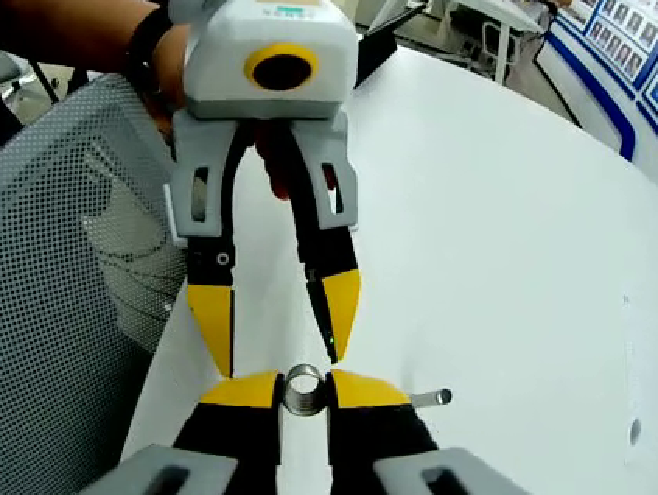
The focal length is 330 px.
How much further from the lens than point (500, 433) is point (518, 148)?
Options: 228 millimetres | 446 millimetres | 116 millimetres
Answer:
228 millimetres
How far away from the viewer does point (423, 224) sit?
Options: 339 millimetres | 231 millimetres | 498 millimetres
Answer:
339 millimetres
Point (506, 369) further away than point (455, 72)?
Options: No | Yes
Answer:
No
